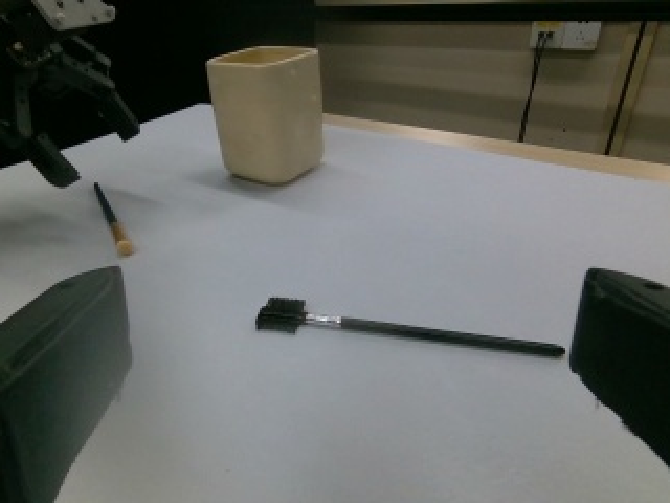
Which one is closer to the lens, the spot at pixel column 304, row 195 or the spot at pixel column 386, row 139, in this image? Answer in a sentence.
Checking the spot at pixel column 304, row 195 against the spot at pixel column 386, row 139, the one with less depth is the spot at pixel column 304, row 195.

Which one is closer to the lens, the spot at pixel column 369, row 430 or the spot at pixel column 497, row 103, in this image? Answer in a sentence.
Checking the spot at pixel column 369, row 430 against the spot at pixel column 497, row 103, the one with less depth is the spot at pixel column 369, row 430.

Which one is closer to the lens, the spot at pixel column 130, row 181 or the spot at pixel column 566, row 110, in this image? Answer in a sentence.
Checking the spot at pixel column 130, row 181 against the spot at pixel column 566, row 110, the one with less depth is the spot at pixel column 130, row 181.

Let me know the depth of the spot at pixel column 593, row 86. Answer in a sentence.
The depth of the spot at pixel column 593, row 86 is 1.322 m.

